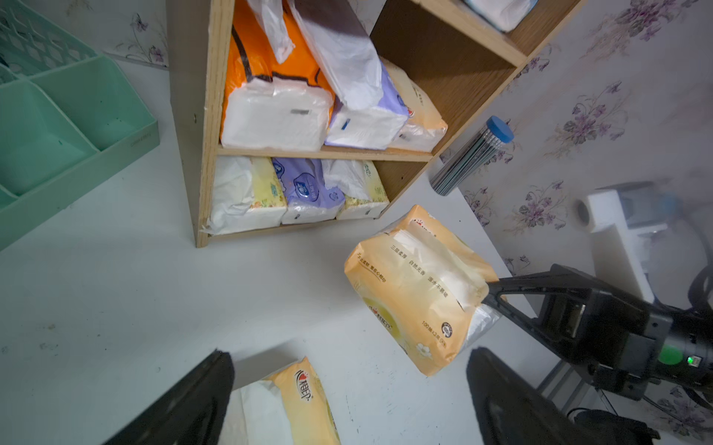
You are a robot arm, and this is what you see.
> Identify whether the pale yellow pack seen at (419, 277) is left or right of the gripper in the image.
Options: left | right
right
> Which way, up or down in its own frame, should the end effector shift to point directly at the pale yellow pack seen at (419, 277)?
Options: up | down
down
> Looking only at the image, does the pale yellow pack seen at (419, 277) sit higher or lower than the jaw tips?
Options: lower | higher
higher
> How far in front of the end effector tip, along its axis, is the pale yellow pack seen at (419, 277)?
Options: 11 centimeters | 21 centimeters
11 centimeters
